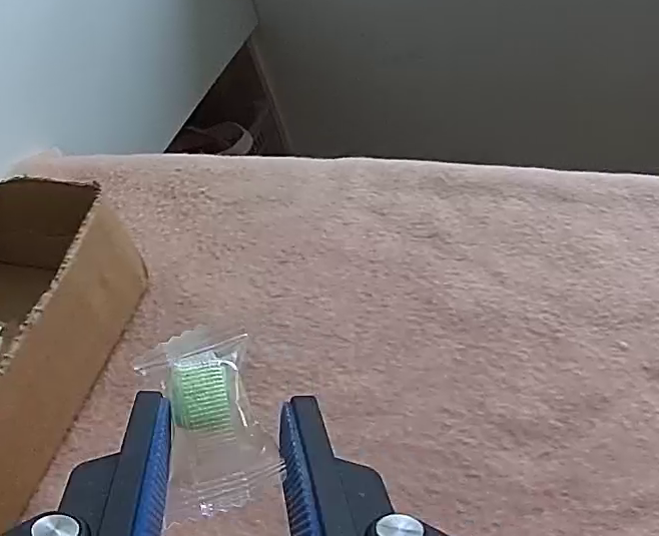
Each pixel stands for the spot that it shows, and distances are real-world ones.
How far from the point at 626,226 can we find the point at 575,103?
53.5 cm

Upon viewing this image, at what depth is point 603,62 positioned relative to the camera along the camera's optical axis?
2.249ft

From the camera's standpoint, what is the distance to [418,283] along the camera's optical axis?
0.282 metres

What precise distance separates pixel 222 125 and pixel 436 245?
0.608 meters

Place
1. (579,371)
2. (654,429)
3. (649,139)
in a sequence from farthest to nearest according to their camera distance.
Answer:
(649,139), (579,371), (654,429)

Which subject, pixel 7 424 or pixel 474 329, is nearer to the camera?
pixel 7 424

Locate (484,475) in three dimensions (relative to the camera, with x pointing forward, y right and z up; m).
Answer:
(0.216, 0.059, -0.076)

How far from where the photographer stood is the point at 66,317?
24.5cm

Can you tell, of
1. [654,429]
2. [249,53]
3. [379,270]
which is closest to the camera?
[654,429]

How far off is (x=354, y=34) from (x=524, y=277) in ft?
1.932

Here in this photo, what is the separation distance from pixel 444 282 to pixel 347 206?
0.240 feet

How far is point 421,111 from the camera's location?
0.836m

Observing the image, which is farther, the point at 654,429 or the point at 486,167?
the point at 486,167

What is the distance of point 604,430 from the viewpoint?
0.706 feet

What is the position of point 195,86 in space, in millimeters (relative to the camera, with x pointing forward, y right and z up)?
(686, -152, 212)

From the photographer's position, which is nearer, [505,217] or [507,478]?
[507,478]

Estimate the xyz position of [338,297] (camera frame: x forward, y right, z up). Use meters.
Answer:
(0.286, 0.004, -0.013)

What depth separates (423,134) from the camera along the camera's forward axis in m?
0.863

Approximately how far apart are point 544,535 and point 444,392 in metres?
0.072

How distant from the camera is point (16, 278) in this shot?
1.102 feet

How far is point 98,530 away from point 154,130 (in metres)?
0.597

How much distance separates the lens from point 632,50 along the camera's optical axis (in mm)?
657

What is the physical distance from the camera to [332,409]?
0.815 ft
